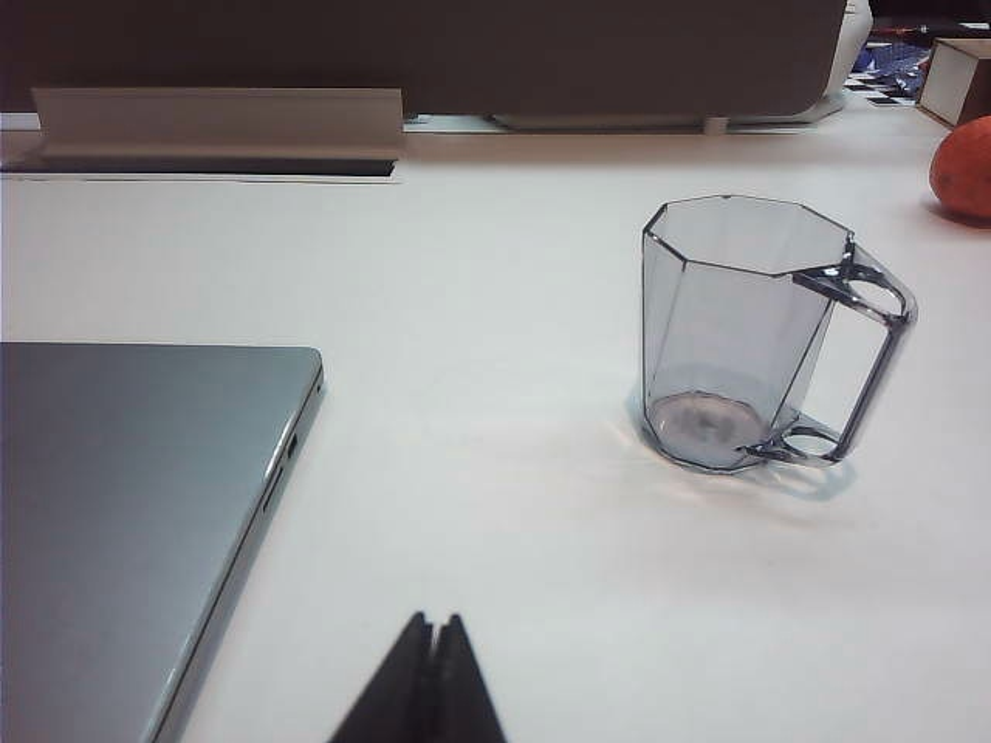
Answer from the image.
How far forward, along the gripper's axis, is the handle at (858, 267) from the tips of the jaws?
7.2 inches
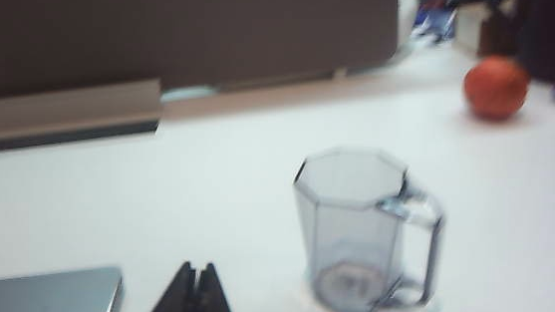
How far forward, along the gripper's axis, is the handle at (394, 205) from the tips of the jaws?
6.3 inches
